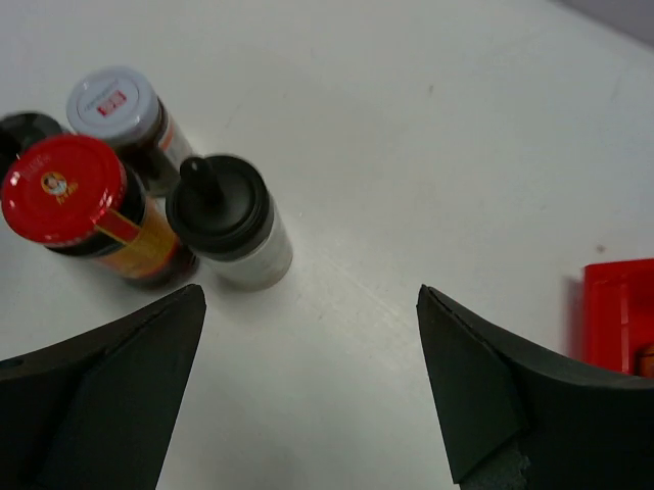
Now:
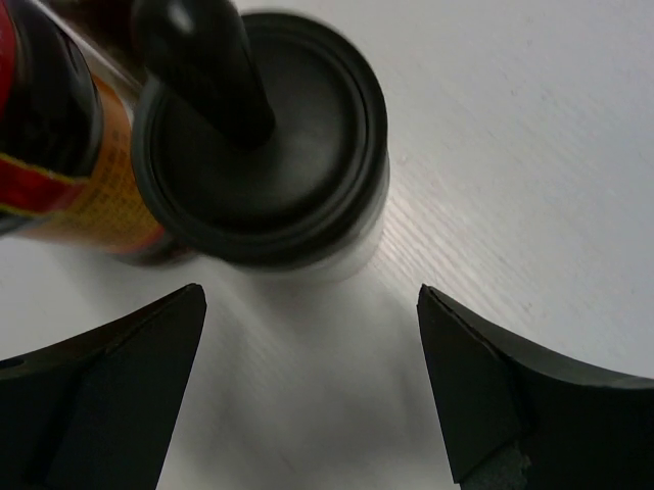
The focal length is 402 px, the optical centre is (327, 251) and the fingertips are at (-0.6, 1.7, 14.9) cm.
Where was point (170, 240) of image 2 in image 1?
[168, 269]
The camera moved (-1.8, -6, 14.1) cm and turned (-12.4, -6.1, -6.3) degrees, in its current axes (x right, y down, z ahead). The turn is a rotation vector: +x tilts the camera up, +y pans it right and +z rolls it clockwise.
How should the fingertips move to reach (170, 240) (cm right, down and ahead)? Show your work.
Match in image 1: (168, 269)
Lens distortion: small
With the camera's turn undone = (168, 269) rotated by (12.4, 6.1, 6.3) degrees = (217, 167)
Disparity in y = 167 - 240 = -73 px
Pixels from centre = 167 - 251 = -84 px
Depth = (focal length · move down - pixels from centre · move ahead) / disparity = (402 · (-6) - (-84) · 14.1) / (-73) = (-2412 - (-1184.4)) / (-73) = -1227.6 / (-73) = 16.8 cm
Right of the camera = (x - centre x) · depth / focal length = (170 - 327) · 16.8 / 402 = -6.6 cm
Down from the camera = (y - centre y) · depth / focal length = (240 - 251) · 16.8 / 402 = -0.5 cm
From the fingertips = (right, down, depth) - fingertips = (-6.6, -0.5, 16.8) - (-0.6, 1.7, 14.9) = (-6.0, -2.2, 1.9) cm
Would the fingertips close on that exact spot? no
